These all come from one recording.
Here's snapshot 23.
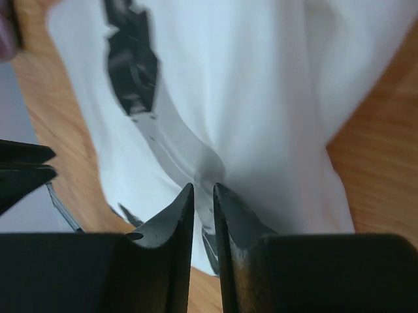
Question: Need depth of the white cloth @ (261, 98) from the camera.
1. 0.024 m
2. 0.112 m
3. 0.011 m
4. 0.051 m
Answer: 2. 0.112 m

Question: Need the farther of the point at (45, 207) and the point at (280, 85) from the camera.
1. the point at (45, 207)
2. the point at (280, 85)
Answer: 1. the point at (45, 207)

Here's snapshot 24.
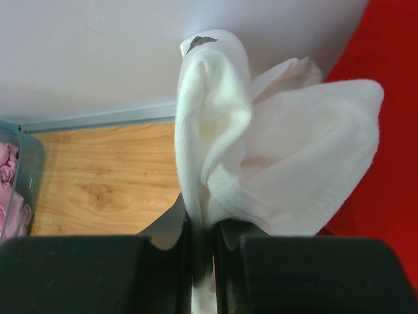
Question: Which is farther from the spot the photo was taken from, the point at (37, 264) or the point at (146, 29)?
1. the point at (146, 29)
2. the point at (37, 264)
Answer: 1. the point at (146, 29)

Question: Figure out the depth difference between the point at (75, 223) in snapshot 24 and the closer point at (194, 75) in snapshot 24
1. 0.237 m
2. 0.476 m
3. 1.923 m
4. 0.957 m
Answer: 2. 0.476 m

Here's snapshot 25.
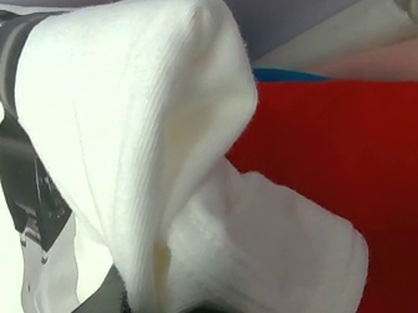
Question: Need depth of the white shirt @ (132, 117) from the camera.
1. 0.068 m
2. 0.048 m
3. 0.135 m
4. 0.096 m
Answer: 4. 0.096 m

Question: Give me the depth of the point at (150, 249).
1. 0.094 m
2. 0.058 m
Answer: 1. 0.094 m

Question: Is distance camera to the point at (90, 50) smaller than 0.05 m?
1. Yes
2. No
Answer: 2. No

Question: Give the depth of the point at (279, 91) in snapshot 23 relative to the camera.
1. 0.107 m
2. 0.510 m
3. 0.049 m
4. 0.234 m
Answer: 1. 0.107 m

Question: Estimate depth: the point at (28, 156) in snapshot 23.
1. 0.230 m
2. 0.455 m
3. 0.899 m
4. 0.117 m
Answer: 1. 0.230 m

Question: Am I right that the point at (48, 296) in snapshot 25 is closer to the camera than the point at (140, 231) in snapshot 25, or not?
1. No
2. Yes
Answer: 1. No

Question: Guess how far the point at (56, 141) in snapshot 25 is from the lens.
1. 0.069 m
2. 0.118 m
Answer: 2. 0.118 m

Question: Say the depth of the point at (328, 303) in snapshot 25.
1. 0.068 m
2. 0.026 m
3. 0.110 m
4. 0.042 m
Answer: 3. 0.110 m

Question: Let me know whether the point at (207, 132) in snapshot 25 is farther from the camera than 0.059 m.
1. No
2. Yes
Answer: 2. Yes

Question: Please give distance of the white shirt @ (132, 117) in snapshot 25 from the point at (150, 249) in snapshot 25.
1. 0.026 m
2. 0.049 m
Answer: 1. 0.026 m

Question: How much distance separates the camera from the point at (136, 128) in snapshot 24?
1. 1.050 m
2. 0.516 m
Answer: 2. 0.516 m

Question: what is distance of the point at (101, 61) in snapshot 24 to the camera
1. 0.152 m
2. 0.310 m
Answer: 2. 0.310 m

